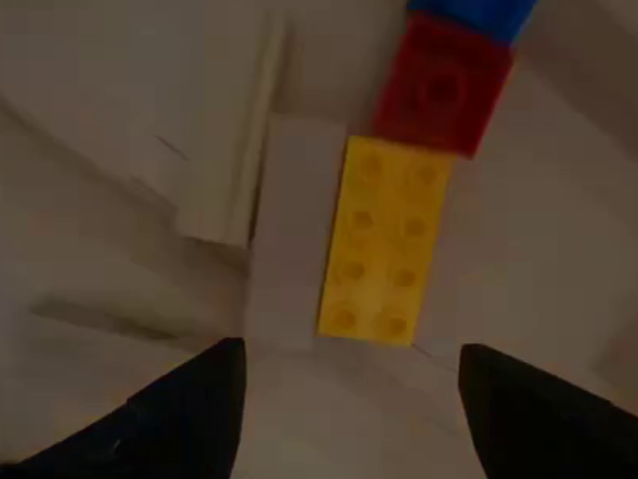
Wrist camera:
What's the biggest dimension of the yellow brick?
0.063 m

